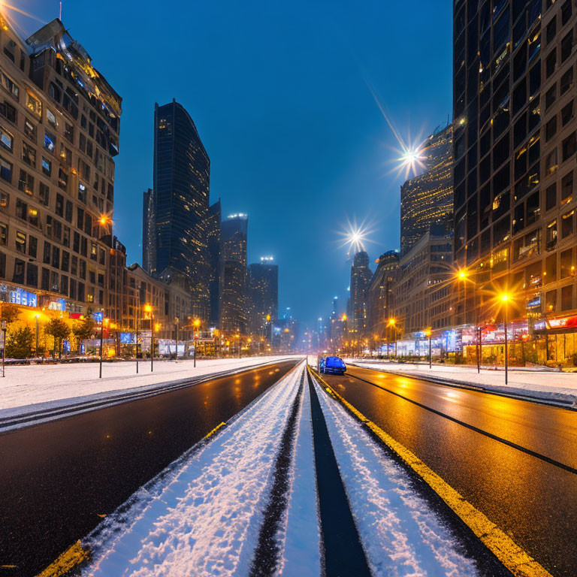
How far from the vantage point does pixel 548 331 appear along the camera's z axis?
3303 centimetres

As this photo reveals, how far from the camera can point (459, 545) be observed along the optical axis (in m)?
2.42

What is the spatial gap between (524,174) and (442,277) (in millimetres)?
41159

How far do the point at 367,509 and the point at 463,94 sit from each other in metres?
81.4

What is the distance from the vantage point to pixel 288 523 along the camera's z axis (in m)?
2.72

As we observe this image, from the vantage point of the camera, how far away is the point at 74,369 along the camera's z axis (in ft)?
89.7

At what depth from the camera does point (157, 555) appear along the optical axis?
2293mm

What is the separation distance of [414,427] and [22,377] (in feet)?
71.2

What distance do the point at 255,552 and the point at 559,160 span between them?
44.7 metres

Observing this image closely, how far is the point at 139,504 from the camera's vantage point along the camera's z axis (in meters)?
3.15

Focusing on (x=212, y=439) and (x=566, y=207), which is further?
(x=566, y=207)

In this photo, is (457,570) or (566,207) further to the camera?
(566,207)

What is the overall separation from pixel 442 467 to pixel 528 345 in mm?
42486

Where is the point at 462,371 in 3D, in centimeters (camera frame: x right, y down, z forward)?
(1560, 745, 2923)

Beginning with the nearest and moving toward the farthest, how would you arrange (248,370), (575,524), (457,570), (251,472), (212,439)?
(457,570) < (575,524) < (251,472) < (212,439) < (248,370)

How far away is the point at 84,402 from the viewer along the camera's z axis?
1004 cm

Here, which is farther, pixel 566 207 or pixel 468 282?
pixel 468 282

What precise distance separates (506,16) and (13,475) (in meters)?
71.7

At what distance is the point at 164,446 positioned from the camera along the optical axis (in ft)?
17.5

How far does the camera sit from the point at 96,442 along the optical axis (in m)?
5.64

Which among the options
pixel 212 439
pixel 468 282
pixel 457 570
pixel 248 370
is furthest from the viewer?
pixel 468 282

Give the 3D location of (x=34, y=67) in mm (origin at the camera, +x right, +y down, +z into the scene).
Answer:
(-36896, -32100, 47281)

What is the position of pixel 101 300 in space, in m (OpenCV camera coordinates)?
(-35.48, 2.36, 61.94)
